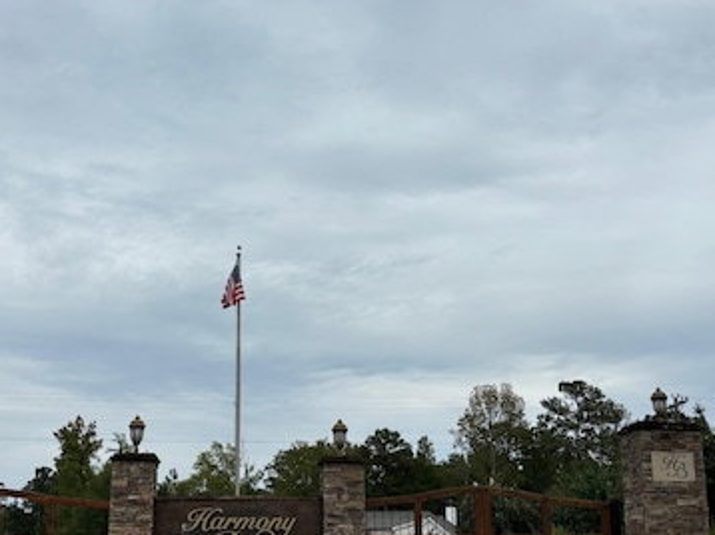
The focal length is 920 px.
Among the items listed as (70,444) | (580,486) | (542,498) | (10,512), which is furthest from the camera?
(10,512)

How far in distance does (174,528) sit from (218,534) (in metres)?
0.86

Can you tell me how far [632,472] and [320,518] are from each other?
5.88 m

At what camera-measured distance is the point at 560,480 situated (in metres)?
55.1

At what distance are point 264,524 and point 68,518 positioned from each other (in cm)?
3156

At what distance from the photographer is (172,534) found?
1729 centimetres

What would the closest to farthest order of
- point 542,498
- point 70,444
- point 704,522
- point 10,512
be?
point 704,522 → point 542,498 → point 70,444 → point 10,512

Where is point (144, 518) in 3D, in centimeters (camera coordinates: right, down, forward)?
(-401, 473, 1695)

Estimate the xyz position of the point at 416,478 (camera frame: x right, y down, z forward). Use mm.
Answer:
(4340, 15592, 67405)

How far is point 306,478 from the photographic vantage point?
5605 centimetres

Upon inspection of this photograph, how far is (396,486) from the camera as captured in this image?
2669 inches

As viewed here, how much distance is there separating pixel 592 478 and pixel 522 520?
6531mm

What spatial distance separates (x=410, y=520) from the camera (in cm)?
4503

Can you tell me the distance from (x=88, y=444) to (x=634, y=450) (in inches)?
1333

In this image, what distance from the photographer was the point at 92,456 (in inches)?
1759

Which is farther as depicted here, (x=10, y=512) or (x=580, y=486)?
(x=10, y=512)

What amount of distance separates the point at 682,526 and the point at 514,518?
2413 centimetres

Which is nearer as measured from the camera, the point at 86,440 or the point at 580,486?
the point at 580,486

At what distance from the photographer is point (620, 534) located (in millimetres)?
18974

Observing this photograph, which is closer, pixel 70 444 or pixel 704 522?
pixel 704 522

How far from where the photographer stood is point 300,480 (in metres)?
56.4

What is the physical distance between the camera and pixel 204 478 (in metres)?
49.1

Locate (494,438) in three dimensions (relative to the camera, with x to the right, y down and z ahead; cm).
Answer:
(994, 1249, 6694)
